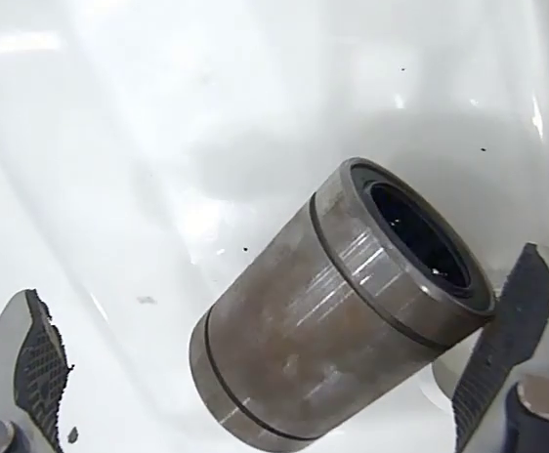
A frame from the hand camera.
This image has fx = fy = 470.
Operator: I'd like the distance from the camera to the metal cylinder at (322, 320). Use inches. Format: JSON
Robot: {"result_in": 4.1}
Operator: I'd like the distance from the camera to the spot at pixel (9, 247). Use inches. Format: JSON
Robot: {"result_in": 7.7}
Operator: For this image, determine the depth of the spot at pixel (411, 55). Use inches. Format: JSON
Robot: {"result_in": 4.8}
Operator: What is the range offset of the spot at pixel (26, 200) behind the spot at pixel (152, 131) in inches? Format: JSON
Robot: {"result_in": 1.1}
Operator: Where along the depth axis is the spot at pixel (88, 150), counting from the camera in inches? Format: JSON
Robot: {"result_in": 6.5}
